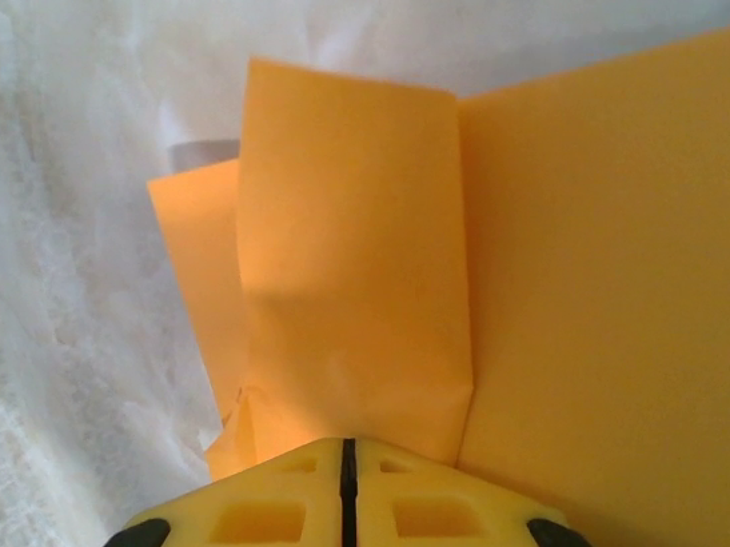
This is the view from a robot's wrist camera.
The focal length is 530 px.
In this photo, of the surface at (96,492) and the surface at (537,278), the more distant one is the surface at (96,492).
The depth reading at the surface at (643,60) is five centimetres.
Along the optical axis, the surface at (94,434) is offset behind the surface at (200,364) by six centimetres.
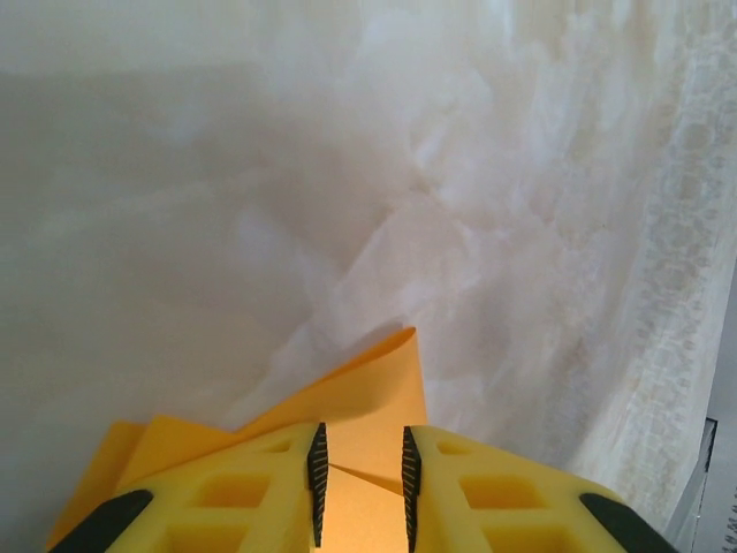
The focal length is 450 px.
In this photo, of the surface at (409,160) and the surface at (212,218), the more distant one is the surface at (409,160).
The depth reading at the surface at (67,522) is seven centimetres.
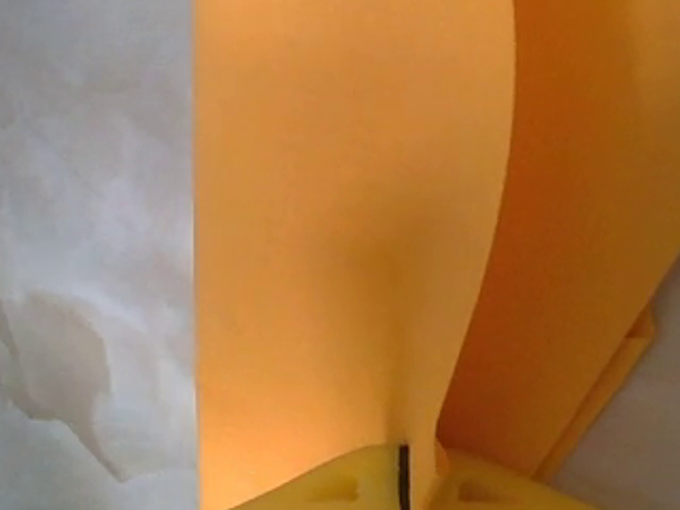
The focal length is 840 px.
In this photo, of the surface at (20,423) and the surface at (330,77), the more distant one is the surface at (20,423).
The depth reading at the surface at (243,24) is ten centimetres.
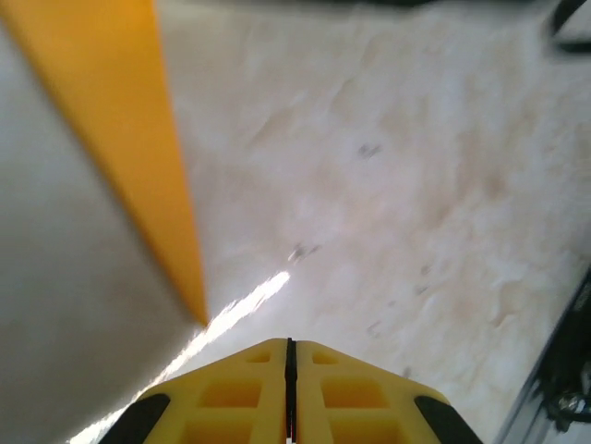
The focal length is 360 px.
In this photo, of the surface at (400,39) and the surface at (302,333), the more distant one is the surface at (400,39).
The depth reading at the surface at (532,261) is twenty-seven centimetres.
